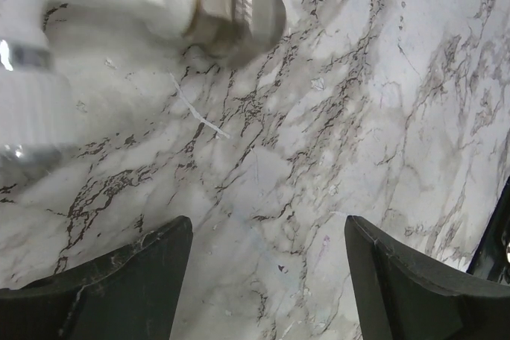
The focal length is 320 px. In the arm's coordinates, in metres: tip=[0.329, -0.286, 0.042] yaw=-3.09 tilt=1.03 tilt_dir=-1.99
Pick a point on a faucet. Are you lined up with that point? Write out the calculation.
Faucet: pixel (24, 128)
Spot straight below the gripper: (239, 218)
Offset right in the picture ≈ -0.089 m
Offset up in the picture ≈ 0.039 m
Picture right, in the arm's axes = (cos(yaw), sin(yaw)) = (cos(-3.09), sin(-3.09)) = (-0.999, -0.052)
Picture up, in the arm's axes = (-sin(yaw), cos(yaw)) = (0.052, -0.999)
Move = offset right × picture right + offset up × picture up = -0.089 × (-0.999, -0.052) + 0.039 × (0.052, -0.999) = (0.091, -0.034) m
Target = tip + move = (0.329, -0.286) + (0.091, -0.034) = (0.420, -0.320) m
Distance to move = √(0.091² + (-0.034)²) = 0.097 m
Lined up (within 0.02 m)? 0.097 ≥ 0.02, so no
